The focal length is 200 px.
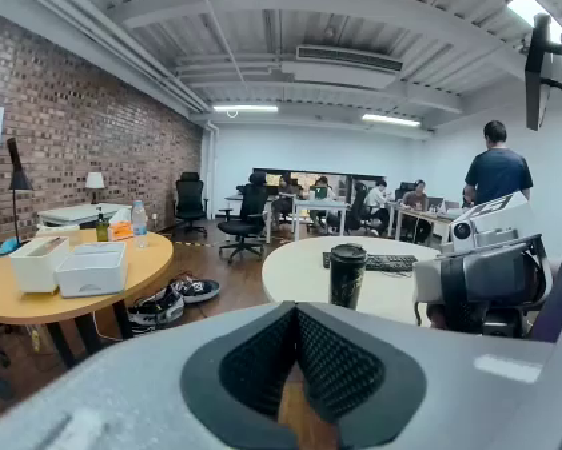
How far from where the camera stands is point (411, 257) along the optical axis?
88.3 cm

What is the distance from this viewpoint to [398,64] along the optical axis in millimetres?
1893

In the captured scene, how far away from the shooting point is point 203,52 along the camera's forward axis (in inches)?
89.77

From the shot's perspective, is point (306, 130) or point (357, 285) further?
point (306, 130)

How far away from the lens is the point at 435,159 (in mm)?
3457

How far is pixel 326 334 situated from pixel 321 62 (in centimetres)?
297.4

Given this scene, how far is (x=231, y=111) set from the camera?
3.727 m

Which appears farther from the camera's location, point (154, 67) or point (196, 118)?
point (196, 118)

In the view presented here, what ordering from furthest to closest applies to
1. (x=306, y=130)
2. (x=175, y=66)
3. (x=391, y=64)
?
1. (x=306, y=130)
2. (x=175, y=66)
3. (x=391, y=64)

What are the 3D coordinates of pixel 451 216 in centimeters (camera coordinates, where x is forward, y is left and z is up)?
(214.1, -221.5, 5.9)

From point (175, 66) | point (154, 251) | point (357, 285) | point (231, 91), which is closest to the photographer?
point (357, 285)

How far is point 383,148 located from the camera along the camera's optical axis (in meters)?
4.196

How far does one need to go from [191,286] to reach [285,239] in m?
2.151

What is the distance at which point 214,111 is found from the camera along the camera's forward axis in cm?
394.4

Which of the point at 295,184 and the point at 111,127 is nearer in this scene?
the point at 111,127

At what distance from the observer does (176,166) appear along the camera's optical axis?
3811 millimetres

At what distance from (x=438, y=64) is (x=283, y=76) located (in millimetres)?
2379

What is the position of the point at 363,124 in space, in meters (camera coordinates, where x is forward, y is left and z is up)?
(3.902, -1.814, 2.185)

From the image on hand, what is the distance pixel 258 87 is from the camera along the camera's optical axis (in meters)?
3.324

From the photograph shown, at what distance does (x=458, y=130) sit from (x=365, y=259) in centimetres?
428.2

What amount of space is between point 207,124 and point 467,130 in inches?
210.99

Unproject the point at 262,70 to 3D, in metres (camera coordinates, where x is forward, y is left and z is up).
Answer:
(2.486, 0.302, 2.270)

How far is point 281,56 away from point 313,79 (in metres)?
0.589
